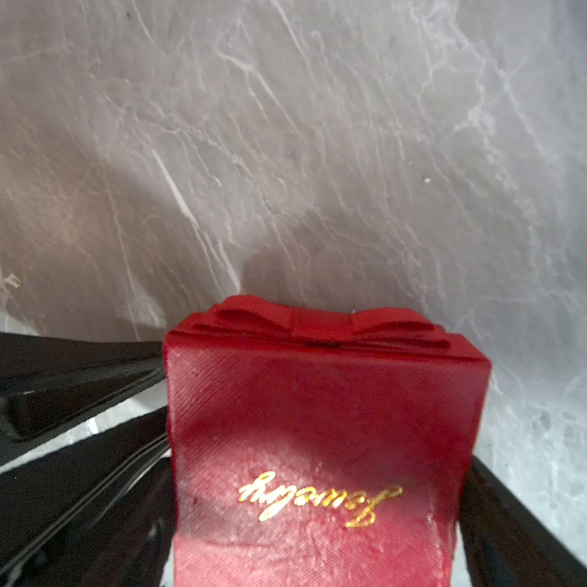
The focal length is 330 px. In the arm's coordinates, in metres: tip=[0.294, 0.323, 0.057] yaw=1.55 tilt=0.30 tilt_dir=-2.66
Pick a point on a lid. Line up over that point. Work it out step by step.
Lid: at (326, 432)
Where the gripper would land: (319, 474)
Offset right in the picture ~ 0.003 m
Offset up in the picture ~ 0.016 m
Picture right, in the arm's axes = (cos(yaw), sin(yaw)) = (cos(1.55), sin(1.55)) = (0.021, 1.000)
Picture up, in the arm's axes = (-sin(yaw), cos(yaw)) = (-1.000, 0.021)
Move = offset right * picture right + offset up * picture up = 0.003 * (0.021, 1.000) + 0.016 * (-1.000, 0.021) = (-0.016, 0.003) m
New position = tip + move = (0.294, 0.323) + (-0.016, 0.003) = (0.278, 0.326) m
Length of the move = sqrt((-0.016)**2 + 0.003**2) = 0.016 m
Lined up before the move (within 0.02 m)? 0.016 < 0.02, so yes
